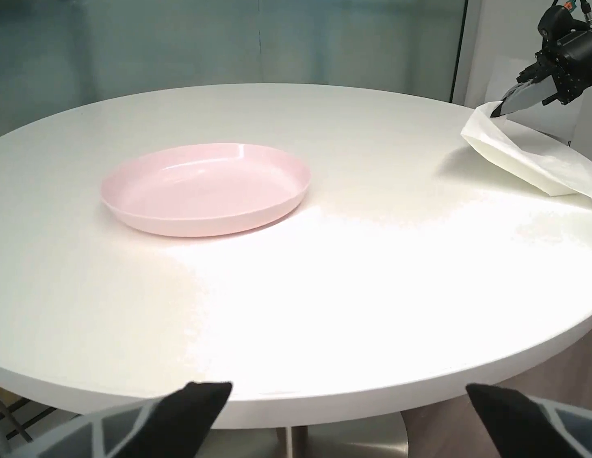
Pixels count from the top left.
**Question:** Under 20 centimetres from the camera, the surface at column 147, row 179?
**Answer:** no

**Question:** Camera distance of the surface at column 432, row 232? A rough figure will do. Don't use digits.
**Answer:** thirty-two centimetres

**Question:** quick check: the surface at column 222, row 166 or the surface at column 137, row 428 closer to cam?
**Answer:** the surface at column 137, row 428

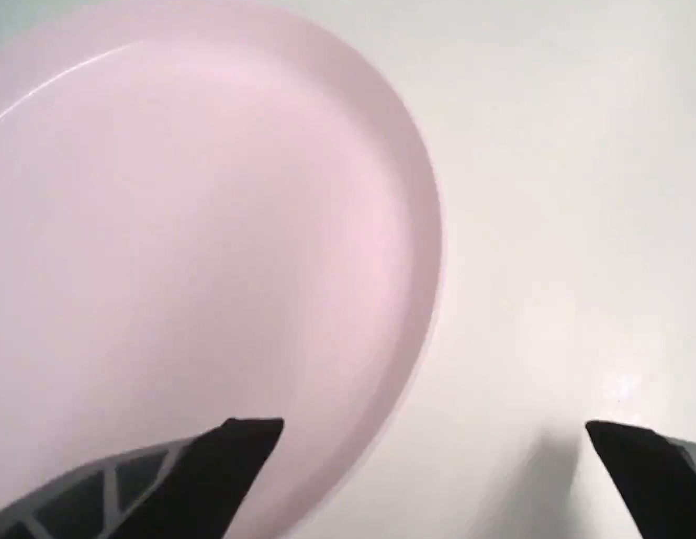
**Question:** Under 19 centimetres from the camera, the surface at column 614, row 331?
**Answer:** yes

**Question:** Camera distance of the surface at column 545, row 107? A rough figure will do. Don't use digits.
**Answer:** seventeen centimetres

**Question:** quick check: the surface at column 665, row 464 or the surface at column 286, row 239 closer to cam?
**Answer:** the surface at column 665, row 464

